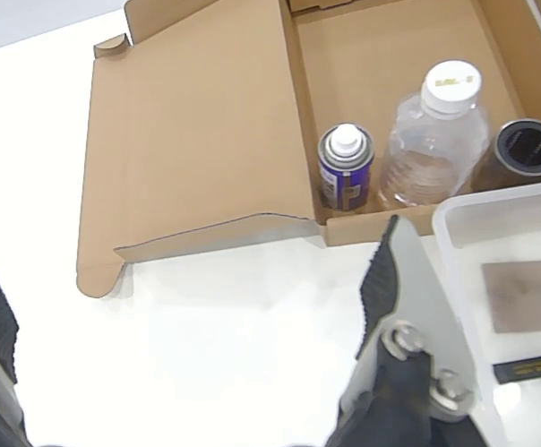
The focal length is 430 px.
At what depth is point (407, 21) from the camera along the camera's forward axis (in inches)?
19.91

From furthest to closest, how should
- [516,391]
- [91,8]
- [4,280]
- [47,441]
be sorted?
[91,8] → [4,280] → [47,441] → [516,391]

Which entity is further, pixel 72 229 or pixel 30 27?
pixel 30 27

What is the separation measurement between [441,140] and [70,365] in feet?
1.319

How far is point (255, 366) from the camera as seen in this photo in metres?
0.408

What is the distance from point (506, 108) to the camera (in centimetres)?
45.7

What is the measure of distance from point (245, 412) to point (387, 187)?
235mm

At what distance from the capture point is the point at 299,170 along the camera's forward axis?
397 millimetres

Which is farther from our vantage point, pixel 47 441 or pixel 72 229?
pixel 72 229

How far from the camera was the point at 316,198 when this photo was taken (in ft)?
1.316

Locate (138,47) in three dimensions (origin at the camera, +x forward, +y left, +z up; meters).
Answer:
(0.540, 0.173, 0.234)

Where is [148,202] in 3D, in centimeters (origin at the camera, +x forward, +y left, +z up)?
(45.5, 13.3, 2.3)

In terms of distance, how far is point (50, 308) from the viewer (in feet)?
1.486

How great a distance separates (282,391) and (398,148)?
23.2 centimetres

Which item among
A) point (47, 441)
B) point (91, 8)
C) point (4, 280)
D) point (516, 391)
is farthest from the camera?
point (91, 8)

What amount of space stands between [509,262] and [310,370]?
0.643 ft

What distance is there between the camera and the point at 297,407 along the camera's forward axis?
1.288 ft

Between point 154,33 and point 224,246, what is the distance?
302mm

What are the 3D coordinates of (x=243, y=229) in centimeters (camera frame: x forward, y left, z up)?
(36.3, 2.3, -0.5)

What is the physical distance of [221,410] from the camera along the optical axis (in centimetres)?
39.9

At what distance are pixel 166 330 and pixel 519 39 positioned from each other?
0.444 meters

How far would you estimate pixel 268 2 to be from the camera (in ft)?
1.541

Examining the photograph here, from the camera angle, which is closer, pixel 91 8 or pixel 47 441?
pixel 47 441
